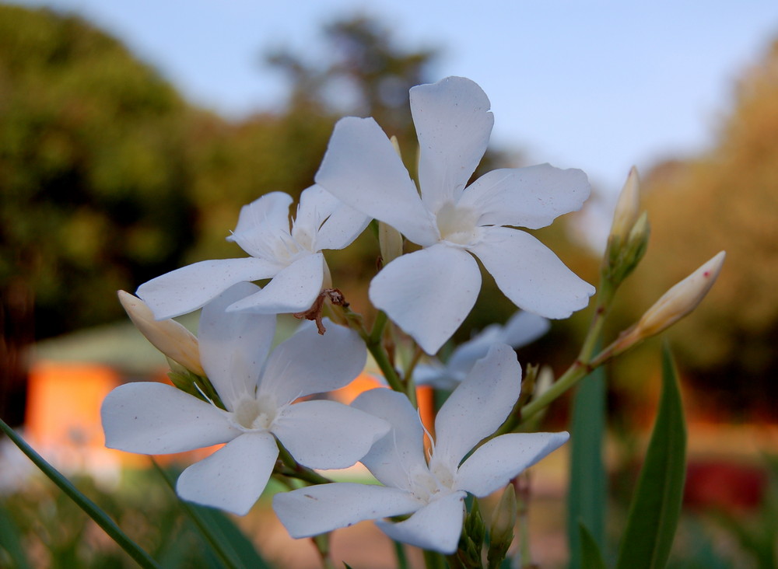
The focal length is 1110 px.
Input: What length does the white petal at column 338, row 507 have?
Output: 2.2 centimetres
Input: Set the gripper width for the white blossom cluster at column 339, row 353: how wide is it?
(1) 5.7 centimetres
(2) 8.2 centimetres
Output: 2
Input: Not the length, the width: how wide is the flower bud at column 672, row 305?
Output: 0.6 centimetres
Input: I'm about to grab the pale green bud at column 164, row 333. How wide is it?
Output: 0.6 centimetres
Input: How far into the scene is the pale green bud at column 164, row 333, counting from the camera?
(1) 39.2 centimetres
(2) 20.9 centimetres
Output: 2
